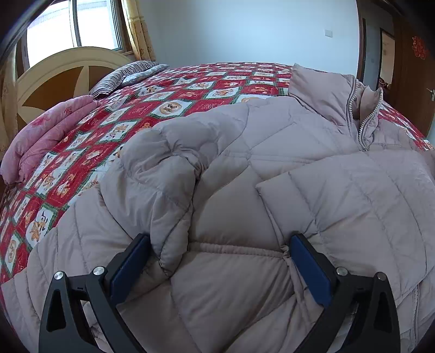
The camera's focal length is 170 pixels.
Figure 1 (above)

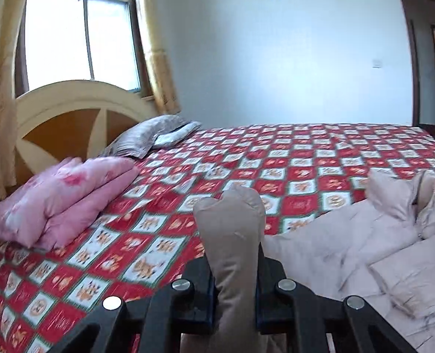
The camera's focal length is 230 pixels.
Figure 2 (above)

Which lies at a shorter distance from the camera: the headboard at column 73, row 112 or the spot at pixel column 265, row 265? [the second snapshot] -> The spot at pixel column 265, row 265.
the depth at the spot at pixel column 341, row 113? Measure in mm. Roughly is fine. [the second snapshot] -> 2022 millimetres.
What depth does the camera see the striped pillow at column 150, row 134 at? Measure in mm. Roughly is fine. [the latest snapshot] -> 1320 millimetres.
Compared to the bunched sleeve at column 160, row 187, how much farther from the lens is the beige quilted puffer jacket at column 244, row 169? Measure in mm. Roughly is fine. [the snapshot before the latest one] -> 31 millimetres.
